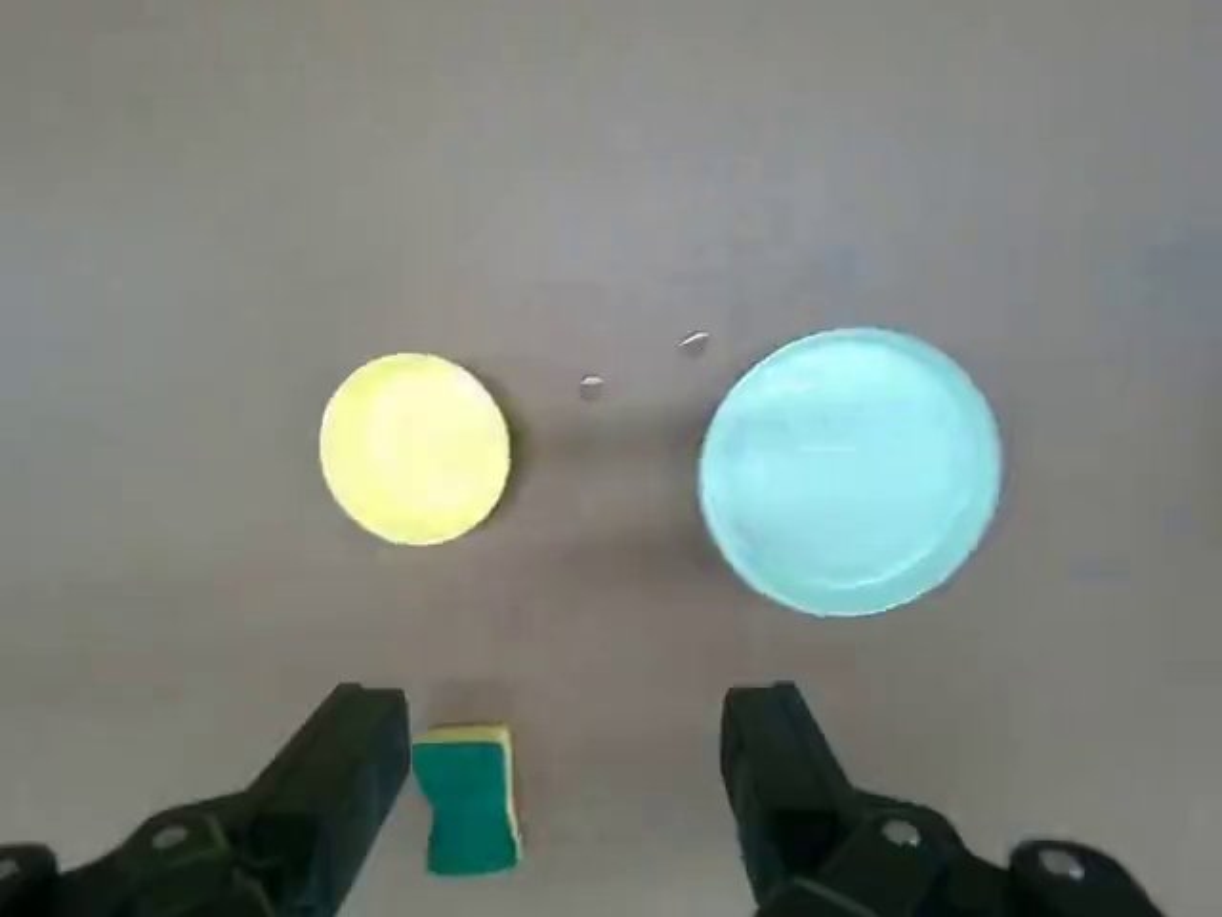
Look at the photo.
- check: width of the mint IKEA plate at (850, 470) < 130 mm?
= no
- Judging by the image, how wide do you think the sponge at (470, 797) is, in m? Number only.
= 0.061
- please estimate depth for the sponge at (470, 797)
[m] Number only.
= 0.516
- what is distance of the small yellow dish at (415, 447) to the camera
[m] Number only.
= 0.492
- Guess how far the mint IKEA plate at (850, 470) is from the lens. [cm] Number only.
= 47.6
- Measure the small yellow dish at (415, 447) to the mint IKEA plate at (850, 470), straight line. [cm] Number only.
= 28.6
